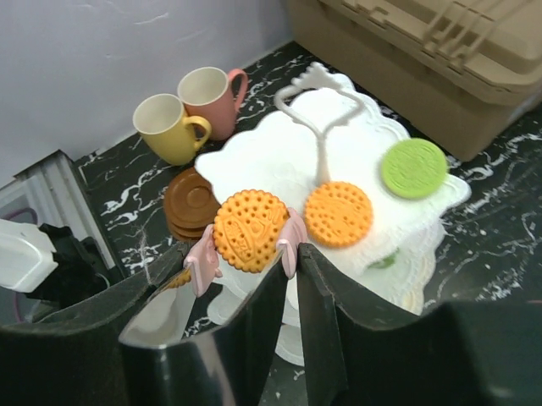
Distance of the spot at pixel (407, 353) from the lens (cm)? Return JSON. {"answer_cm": 4.5}
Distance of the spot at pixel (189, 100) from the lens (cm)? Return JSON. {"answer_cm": 58.6}
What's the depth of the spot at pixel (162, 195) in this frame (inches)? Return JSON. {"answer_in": 23.9}
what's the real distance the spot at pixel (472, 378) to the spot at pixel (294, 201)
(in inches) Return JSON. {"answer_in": 9.5}
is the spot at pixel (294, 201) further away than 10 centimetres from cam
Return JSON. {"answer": true}
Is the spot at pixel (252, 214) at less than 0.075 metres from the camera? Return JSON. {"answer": false}
